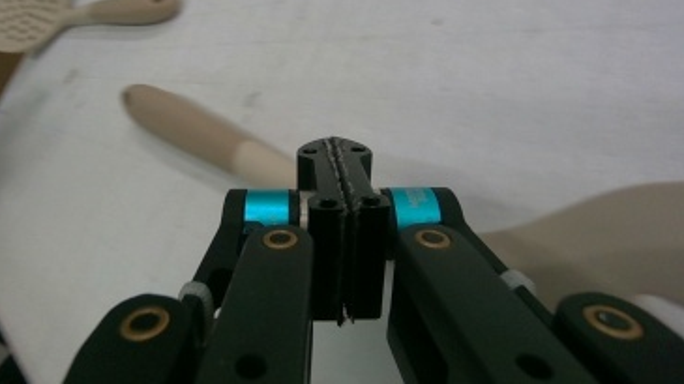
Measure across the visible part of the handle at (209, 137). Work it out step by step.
True size ≈ 2.1 cm
Edge pixels: (199, 159), (220, 117)
Size in the image = sqrt((220 - 199)^2 + (159 - 117)^2) = 47 px
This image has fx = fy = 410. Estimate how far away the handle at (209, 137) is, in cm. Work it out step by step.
Distance from the camera = focal length * true size / size in the image = 410 * 2.1 / 47 = 18.3 cm
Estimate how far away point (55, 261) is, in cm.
23.4
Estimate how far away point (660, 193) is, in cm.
8.7
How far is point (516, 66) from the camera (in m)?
0.12
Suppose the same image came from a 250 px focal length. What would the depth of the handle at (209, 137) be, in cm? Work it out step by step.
Distance from the camera = focal length * true size / size in the image = 250 * 2.1 / 47 = 11.2 cm
